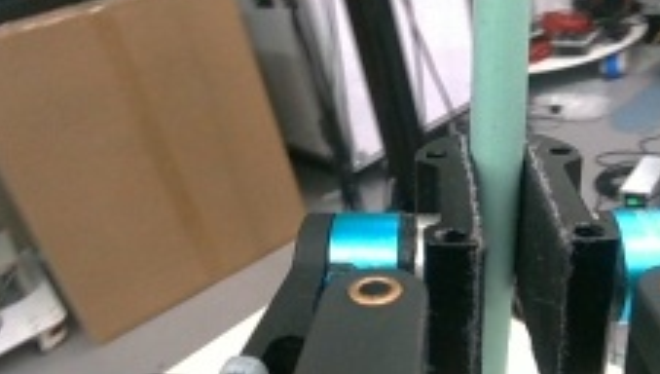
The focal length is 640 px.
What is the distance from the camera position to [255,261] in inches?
82.55

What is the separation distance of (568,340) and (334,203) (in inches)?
83.84

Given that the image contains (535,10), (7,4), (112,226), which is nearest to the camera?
(7,4)

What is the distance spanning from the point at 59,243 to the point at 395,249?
6.153 ft

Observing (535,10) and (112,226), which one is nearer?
(112,226)

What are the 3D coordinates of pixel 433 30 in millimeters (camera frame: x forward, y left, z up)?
(2211, -372, 556)

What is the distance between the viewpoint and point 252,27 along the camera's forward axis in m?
2.323

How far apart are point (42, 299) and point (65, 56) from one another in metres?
0.779

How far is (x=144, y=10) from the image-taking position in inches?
69.21

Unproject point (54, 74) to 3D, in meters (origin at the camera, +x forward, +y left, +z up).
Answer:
(1.695, 0.678, 0.284)

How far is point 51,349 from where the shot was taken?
1.968 m

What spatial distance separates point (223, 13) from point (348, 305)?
6.208ft

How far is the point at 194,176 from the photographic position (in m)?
1.931

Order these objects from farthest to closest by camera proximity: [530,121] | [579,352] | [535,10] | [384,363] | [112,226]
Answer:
[535,10], [530,121], [112,226], [579,352], [384,363]

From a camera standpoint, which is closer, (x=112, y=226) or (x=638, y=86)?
(x=112, y=226)

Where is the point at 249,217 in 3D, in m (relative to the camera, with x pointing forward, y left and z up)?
(2.057, 0.240, -0.094)

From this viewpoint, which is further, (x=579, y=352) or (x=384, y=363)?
(x=579, y=352)

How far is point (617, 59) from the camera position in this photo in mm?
2667

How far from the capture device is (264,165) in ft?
6.678

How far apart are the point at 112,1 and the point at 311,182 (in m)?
0.952

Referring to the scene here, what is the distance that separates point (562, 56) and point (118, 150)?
1.869 metres

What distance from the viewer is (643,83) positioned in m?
2.516

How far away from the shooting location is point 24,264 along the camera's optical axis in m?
2.161
